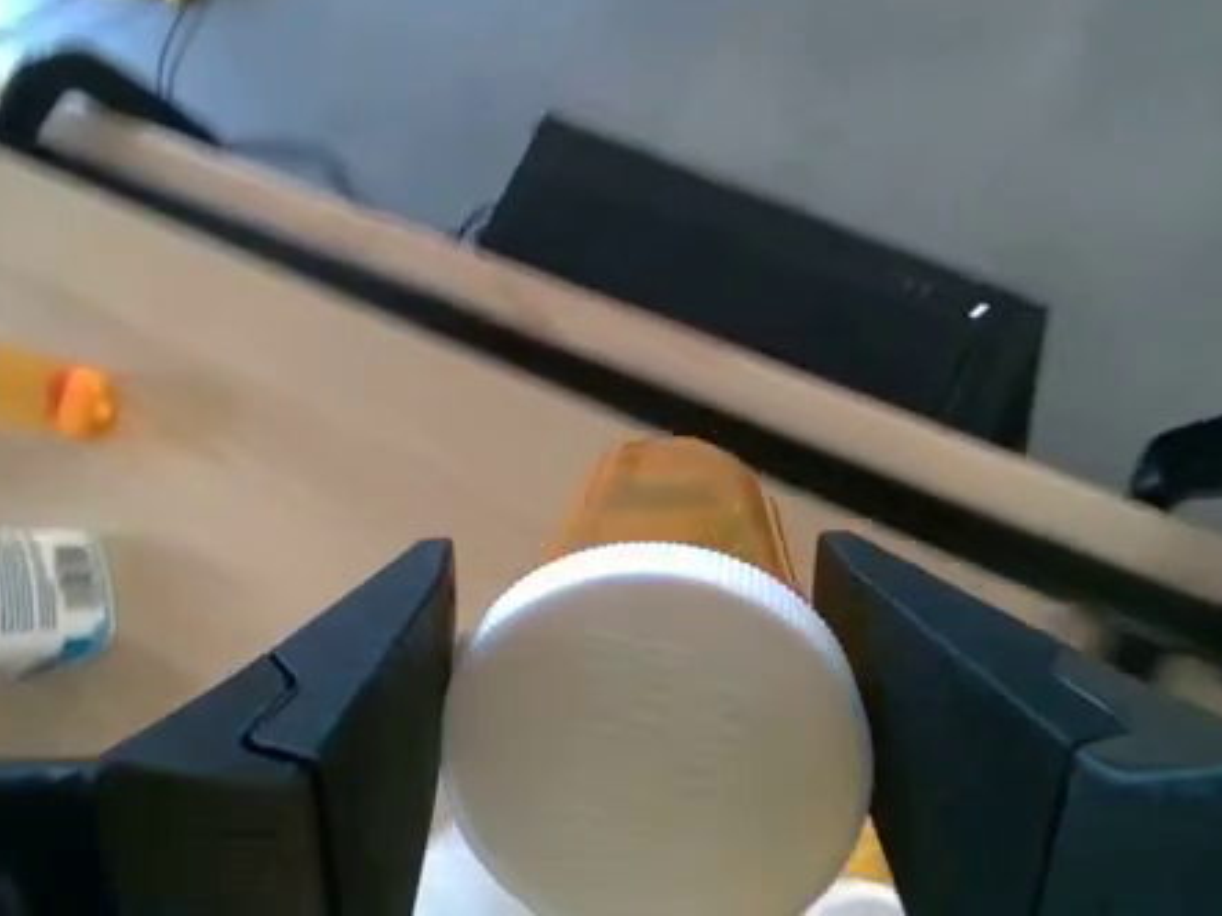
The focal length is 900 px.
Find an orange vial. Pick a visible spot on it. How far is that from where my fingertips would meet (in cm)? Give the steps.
Where the fingertips would meet: at (647, 575), depth ≈ 10.9 cm
Orange vial: at (666, 624), depth ≈ 8.2 cm
Ahead = object depth - fingertip depth = 8.2 - 10.9 = -2.7 cm
Right of the fingertips ≈ -0.1 cm
Down from the fingertips ≈ 0.0 cm
Total distance = √(ahead² + right² + down²) = √((-2.7)² + (-0.1)² + 0.0²) = 2.7 cm
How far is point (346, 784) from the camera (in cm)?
6.5
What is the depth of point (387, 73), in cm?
136.6
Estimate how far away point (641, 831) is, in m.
0.084
